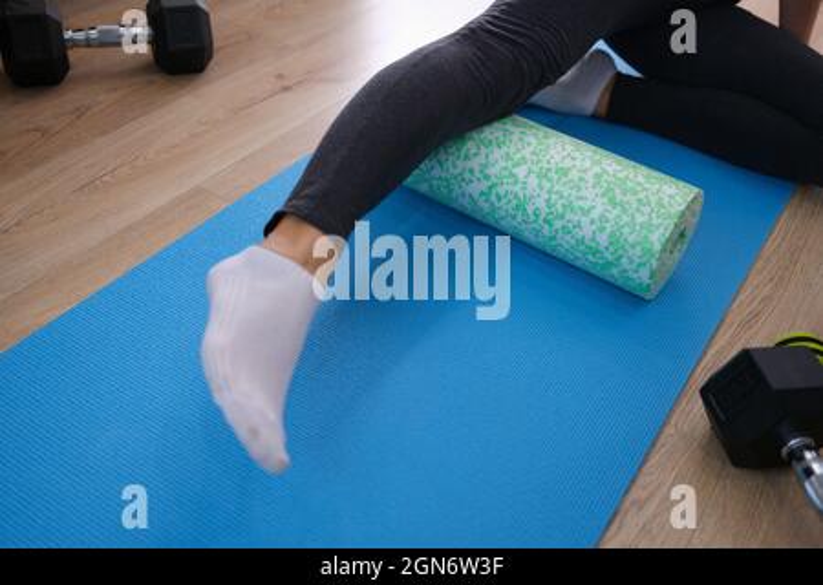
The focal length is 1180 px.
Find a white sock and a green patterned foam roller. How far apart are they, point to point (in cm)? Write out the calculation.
White sock: at (256, 346), depth: about 117.4 cm
Green patterned foam roller: at (567, 200), depth: about 138.4 cm
Offset in the image plane: about 37.3 cm
Depth offset = 138.4 - 117.4 = 21.0 cm
Total distance = sqrt(offset in the image plane^2 + depth offset^2) = sqrt(37.3^2 + 21.0^2) = 42.8 cm
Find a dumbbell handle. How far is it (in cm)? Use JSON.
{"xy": [105, 35], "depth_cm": 176.6}
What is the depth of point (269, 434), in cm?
113.0
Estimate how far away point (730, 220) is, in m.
1.543
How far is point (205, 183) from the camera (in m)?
1.573
